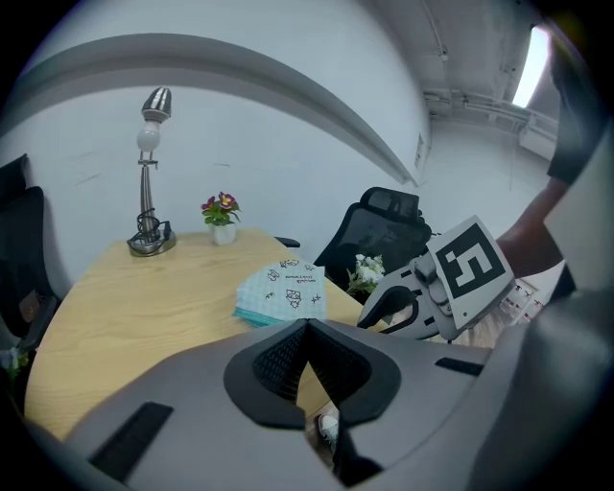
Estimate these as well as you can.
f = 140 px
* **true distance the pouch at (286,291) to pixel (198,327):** 14.5 cm.
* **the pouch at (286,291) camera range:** 20.9 cm.
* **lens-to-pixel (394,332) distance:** 14.7 cm.
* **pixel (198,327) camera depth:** 16.6 cm.
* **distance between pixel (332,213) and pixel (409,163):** 168.0 cm.
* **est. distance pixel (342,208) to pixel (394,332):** 126.6 cm.
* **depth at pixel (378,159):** 140.3 cm.
